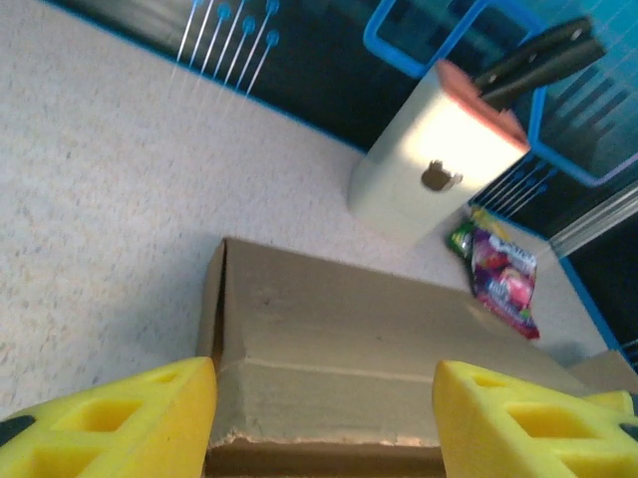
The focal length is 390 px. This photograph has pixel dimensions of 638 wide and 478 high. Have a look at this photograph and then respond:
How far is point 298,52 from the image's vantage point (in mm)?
572

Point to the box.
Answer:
(349, 358)

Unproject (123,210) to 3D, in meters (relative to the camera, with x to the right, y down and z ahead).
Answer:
(-0.179, -0.026, 0.353)

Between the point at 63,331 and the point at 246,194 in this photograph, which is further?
the point at 246,194

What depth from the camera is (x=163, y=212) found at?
37.5 cm

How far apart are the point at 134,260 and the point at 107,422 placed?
11.13 inches

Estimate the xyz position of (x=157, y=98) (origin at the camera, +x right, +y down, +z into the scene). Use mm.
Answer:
(-200, -174, 477)

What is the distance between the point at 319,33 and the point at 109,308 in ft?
1.521

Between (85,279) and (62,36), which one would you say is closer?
(85,279)

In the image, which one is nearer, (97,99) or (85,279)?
(85,279)

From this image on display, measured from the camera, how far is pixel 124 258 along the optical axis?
1.068 ft

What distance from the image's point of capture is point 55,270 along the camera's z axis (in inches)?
11.44

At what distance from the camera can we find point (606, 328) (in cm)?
76.6

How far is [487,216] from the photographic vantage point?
675 mm

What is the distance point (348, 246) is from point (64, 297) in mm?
308

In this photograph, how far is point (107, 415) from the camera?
0.236 ft

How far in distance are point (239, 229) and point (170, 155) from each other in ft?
0.378

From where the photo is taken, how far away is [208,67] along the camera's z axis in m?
0.579
